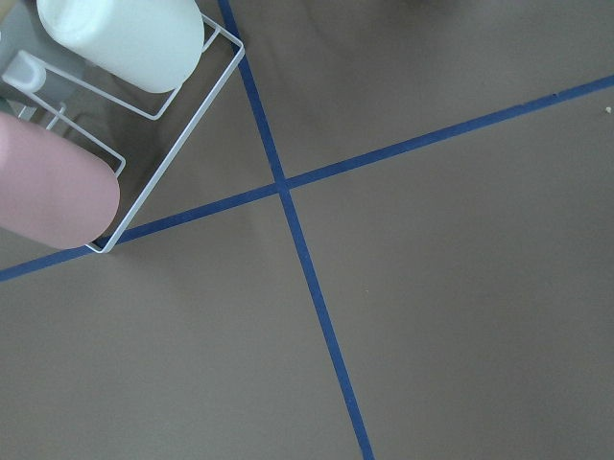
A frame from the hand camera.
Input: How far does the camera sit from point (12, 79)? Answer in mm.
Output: About 255 millimeters.
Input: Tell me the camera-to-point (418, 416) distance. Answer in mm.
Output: About 411 millimeters.
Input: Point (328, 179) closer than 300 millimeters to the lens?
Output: Nope.
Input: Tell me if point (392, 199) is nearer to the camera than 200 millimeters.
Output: Nope.
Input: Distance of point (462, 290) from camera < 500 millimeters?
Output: Yep.
